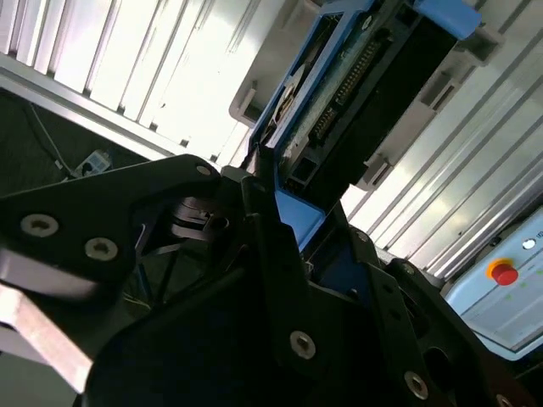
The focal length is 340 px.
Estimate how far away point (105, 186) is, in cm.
8.4
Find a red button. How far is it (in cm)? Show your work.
Position in the image: (504, 273)
Edges: (495, 281), (513, 267)
Span in the image = √((513 − 495)² + (281 − 267)²) = 23 px
True span ≈ 2.8 cm
Distance from the camera = focal length × true span / span in the image = 340 × 2.8 / 23 = 41.4 cm
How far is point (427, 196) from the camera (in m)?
0.452
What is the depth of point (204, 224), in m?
0.108
